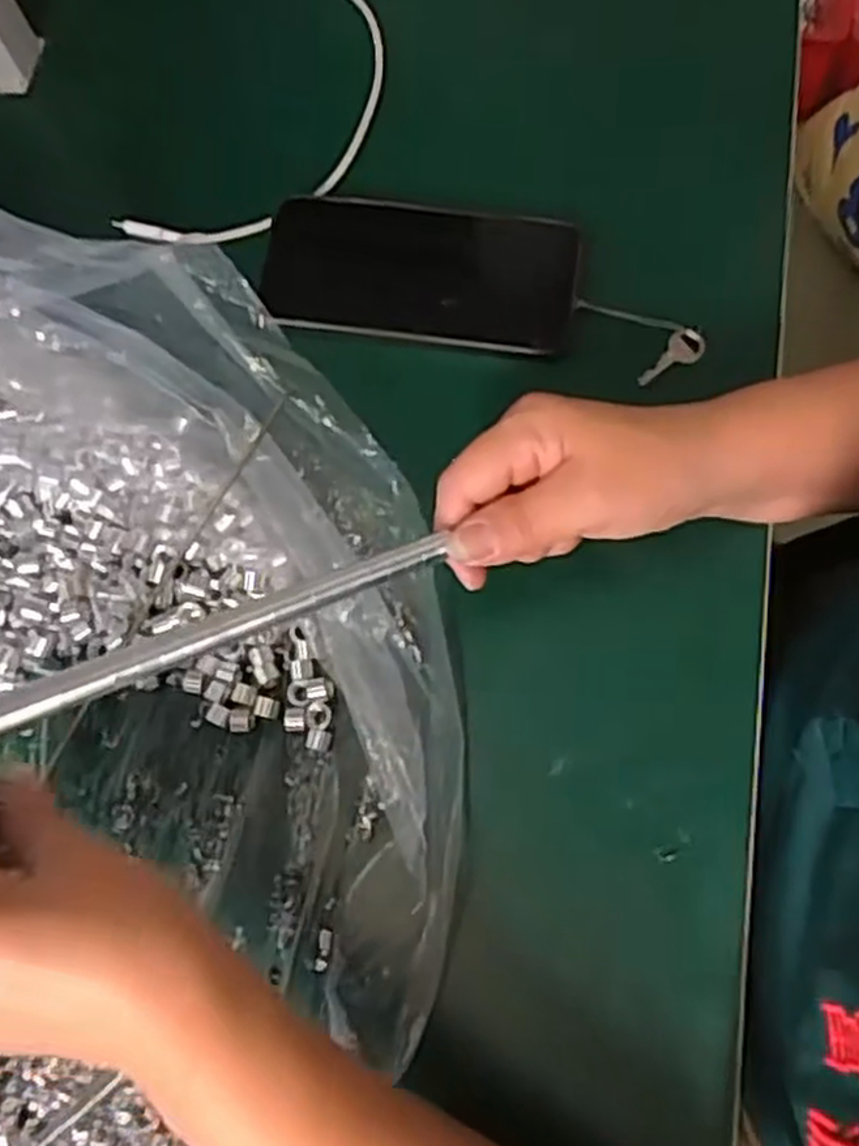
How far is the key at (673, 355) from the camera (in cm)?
44.9
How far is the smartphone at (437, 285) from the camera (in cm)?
46.3
